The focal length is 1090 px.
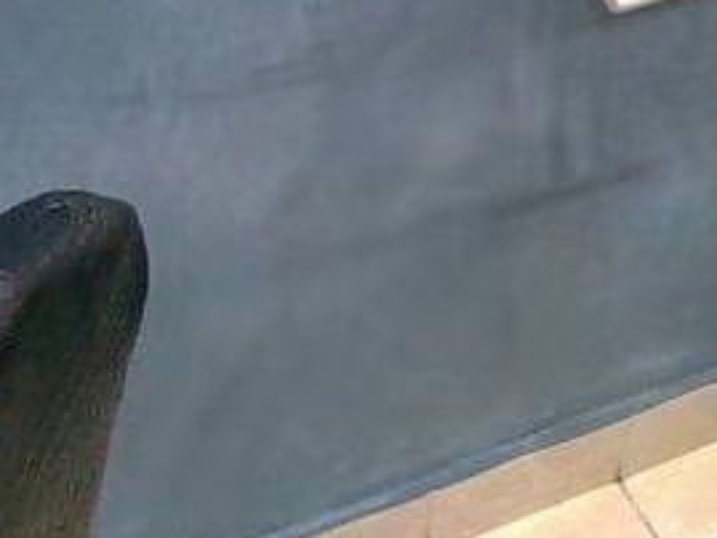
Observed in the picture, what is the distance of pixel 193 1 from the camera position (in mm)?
482

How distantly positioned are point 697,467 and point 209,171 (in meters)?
0.581

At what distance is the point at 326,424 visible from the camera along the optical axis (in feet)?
2.569

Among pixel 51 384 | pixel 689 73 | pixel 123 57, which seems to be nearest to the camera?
pixel 51 384

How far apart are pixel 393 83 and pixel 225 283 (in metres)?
0.151

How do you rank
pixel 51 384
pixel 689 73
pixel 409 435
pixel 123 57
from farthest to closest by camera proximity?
pixel 409 435
pixel 689 73
pixel 123 57
pixel 51 384

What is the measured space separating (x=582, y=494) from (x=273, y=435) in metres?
0.313

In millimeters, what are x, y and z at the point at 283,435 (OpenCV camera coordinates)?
(-50, 113, 772)

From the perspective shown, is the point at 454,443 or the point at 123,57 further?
the point at 454,443

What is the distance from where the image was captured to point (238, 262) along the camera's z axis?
61.2 centimetres

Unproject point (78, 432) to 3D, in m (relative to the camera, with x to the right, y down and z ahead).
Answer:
(-0.022, 0.012, 0.088)

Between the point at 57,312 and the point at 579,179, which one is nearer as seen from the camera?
the point at 57,312

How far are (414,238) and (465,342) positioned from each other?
0.460 ft

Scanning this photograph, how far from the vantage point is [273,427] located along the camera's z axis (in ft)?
2.489

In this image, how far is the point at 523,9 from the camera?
0.560 metres

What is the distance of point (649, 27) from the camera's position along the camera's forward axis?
0.608 m

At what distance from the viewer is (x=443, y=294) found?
0.720 metres

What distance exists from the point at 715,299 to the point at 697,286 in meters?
0.037

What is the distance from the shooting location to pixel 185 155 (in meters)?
0.544

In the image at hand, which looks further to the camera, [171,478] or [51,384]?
[171,478]

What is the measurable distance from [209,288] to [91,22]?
0.192 meters

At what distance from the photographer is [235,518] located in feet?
2.701

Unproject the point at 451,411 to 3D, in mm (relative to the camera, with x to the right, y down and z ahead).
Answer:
(71, 106, 839)
